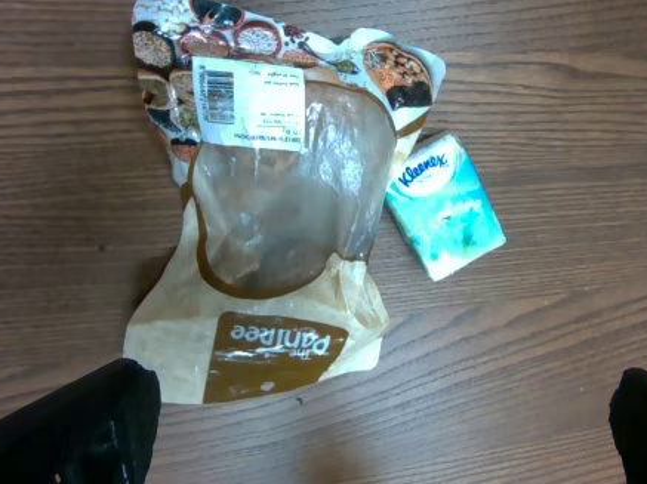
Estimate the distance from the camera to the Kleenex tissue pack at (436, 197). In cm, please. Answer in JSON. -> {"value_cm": 27.3}
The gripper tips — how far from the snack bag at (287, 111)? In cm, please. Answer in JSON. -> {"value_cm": 15.6}
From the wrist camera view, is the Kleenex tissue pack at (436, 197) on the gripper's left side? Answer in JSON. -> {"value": false}
